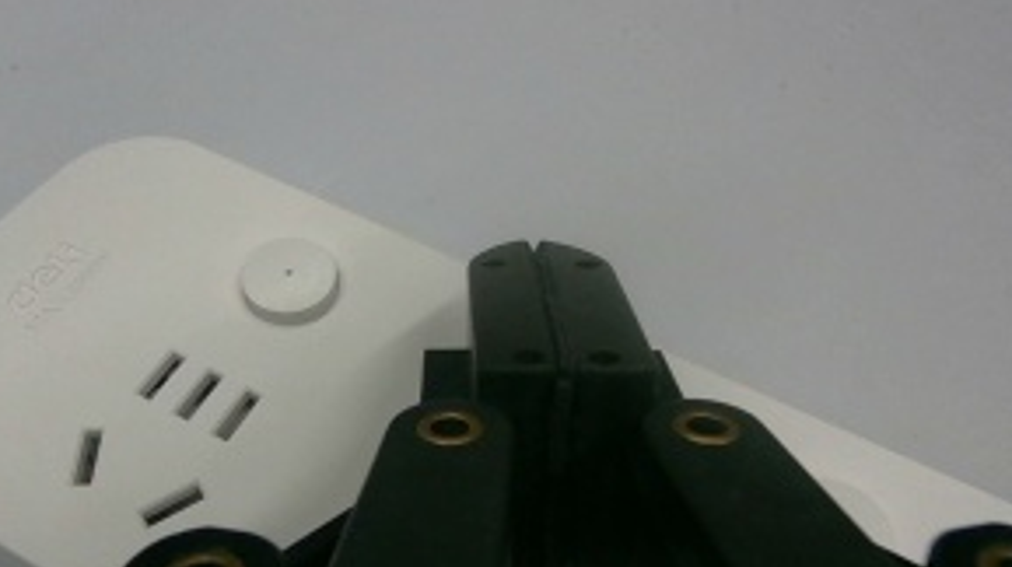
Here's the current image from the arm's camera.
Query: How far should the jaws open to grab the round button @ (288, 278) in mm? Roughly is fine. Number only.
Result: 14
